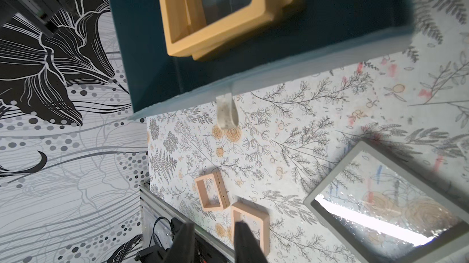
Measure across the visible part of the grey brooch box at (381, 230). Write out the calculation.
Real size: about 11.0 cm
Edge pixels: (356, 257), (428, 182)
Size in pixels = sqrt((428 - 356)^2 + (257 - 182)^2) = 104 px
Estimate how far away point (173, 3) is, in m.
0.15
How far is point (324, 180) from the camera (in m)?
0.24
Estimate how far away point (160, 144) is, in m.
0.56
